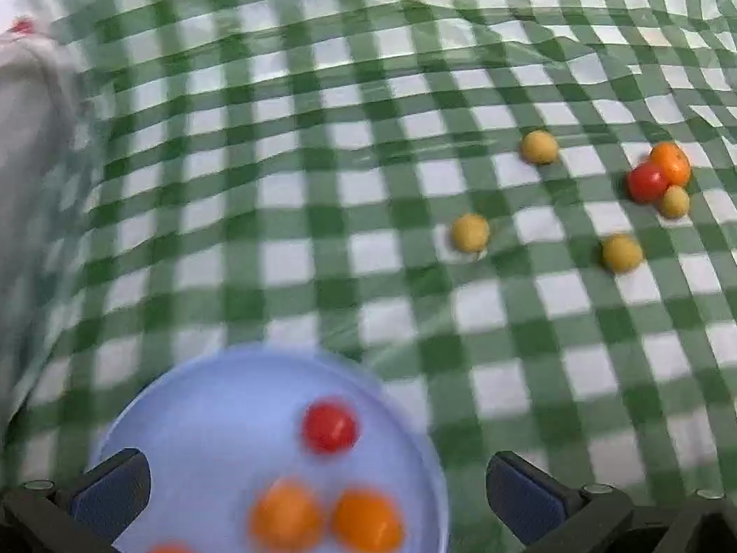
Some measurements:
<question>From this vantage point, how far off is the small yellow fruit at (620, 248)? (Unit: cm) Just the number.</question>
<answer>30.8</answer>
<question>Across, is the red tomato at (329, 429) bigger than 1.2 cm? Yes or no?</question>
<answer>yes</answer>
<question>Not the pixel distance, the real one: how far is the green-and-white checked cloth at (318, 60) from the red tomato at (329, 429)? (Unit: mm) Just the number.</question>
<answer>356</answer>
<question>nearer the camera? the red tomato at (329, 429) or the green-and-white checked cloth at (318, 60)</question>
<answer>red tomato</answer>
